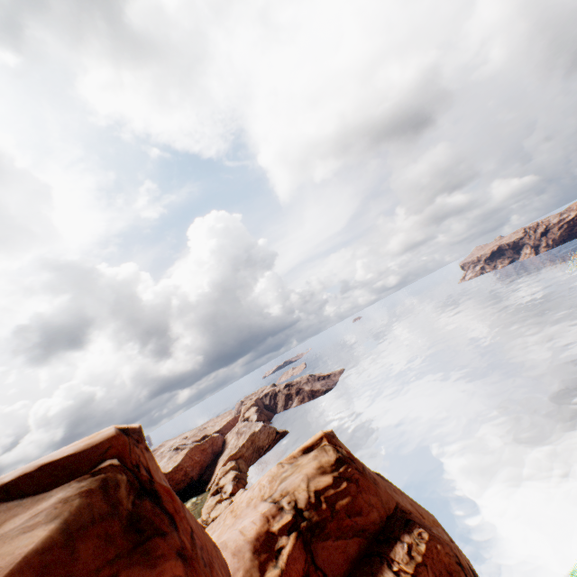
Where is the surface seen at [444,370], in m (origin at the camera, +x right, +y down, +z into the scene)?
(40.46, 21.34, 74.62)

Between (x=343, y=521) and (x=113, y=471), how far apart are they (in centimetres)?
1577

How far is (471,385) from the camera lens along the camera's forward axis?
60.7 meters

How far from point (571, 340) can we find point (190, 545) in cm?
7690

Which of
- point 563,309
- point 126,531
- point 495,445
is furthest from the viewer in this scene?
point 563,309

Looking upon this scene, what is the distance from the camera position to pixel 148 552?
5.00 m

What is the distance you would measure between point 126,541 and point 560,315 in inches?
3695

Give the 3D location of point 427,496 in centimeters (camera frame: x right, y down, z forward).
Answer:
(1880, 2805, 3894)

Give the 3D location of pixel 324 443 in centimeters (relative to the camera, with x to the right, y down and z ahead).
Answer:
(284, 1231, 2297)

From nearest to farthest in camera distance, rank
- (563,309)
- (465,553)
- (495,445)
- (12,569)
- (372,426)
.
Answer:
(12,569) < (465,553) < (495,445) < (372,426) < (563,309)

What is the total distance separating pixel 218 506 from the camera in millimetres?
62812

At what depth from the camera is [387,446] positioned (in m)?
55.5

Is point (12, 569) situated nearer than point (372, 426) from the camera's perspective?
Yes

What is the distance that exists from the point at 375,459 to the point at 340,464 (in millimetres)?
40434

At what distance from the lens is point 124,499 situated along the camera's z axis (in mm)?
5801

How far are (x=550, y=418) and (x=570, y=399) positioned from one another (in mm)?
4867

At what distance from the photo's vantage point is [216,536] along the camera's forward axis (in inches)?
686

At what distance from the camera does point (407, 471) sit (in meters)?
46.0

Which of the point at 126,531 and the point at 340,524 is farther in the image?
the point at 340,524

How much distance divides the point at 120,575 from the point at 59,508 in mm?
1722

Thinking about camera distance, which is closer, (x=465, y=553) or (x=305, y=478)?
(x=305, y=478)

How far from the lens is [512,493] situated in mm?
32875

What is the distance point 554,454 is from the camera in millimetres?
34719
